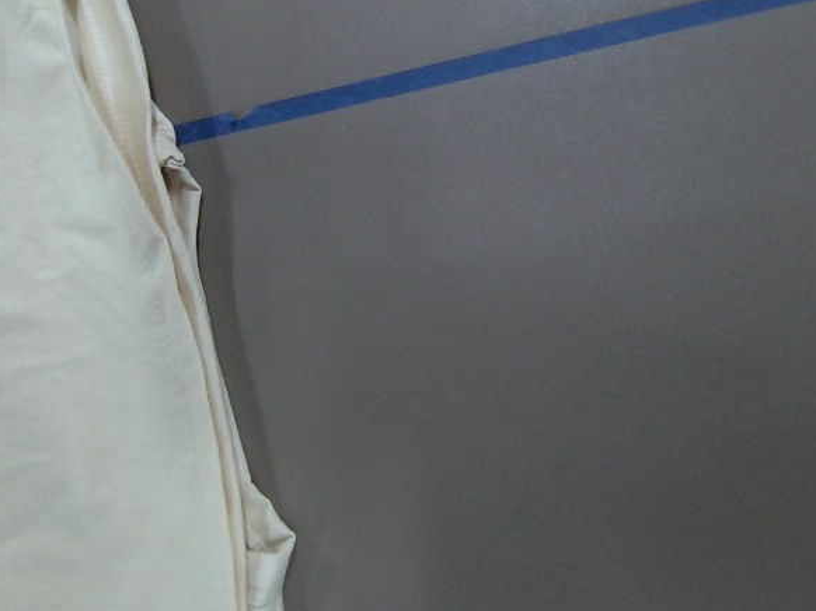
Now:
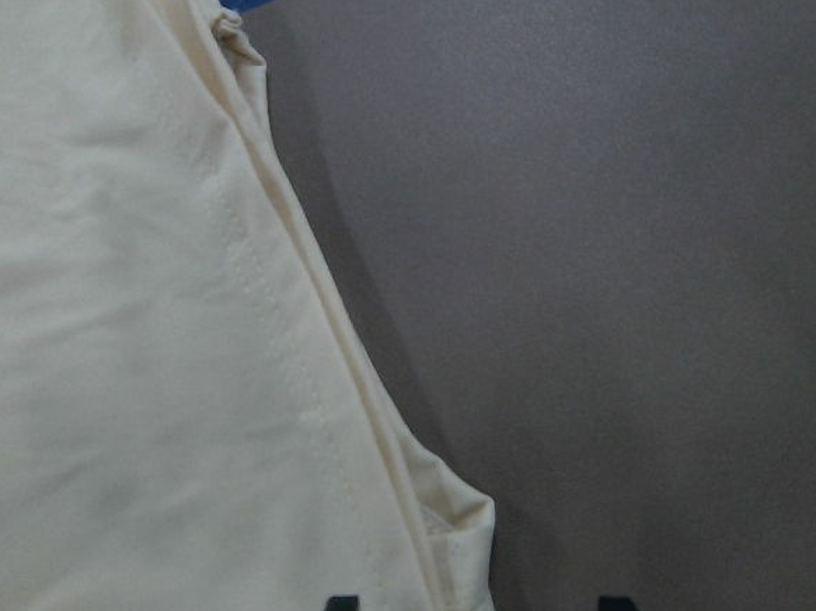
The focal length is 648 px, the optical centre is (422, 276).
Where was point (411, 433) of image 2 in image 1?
[250, 480]
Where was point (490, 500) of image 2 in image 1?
[293, 536]
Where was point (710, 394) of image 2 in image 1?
[449, 489]
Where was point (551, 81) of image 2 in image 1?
[394, 242]
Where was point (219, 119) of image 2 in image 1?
[156, 236]
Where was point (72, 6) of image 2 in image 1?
[70, 118]
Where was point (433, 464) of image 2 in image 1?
[262, 504]
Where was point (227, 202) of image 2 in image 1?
[156, 295]
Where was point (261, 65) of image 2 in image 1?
[197, 190]
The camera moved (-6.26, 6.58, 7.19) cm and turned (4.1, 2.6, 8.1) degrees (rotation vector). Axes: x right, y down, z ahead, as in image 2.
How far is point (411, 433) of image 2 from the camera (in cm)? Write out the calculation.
Same point in image 1: (250, 480)
Lens distortion: small
With the camera's turn undone = (250, 480) rotated by (-4.1, -2.6, -8.1) degrees = (248, 561)
Parallax in x = 248 - 411 = -163 px
Pixels from centre = 248 - 422 = -174 px
Depth = (focal length · move right - pixels from centre · move ahead) / parallax = (648 · (-6.26) - (-174) · 7.19) / (-163) = (-4056.48 - (-1251.06)) / (-163) = -2805.42 / (-163) = 17.2 cm
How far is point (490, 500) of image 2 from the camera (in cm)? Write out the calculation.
Same point in image 1: (293, 536)
Lens distortion: small
With the camera's turn undone = (293, 536) rotated by (-4.1, -2.6, -8.1) degrees = (300, 613)
Parallax in x = 300 - 490 = -190 px
Pixels from centre = 300 - 422 = -122 px
Depth = (focal length · move right - pixels from centre · move ahead) / parallax = (648 · (-6.26) - (-122) · 7.19) / (-190) = (-4056.48 - (-877.18)) / (-190) = -3179.3 / (-190) = 16.7 cm
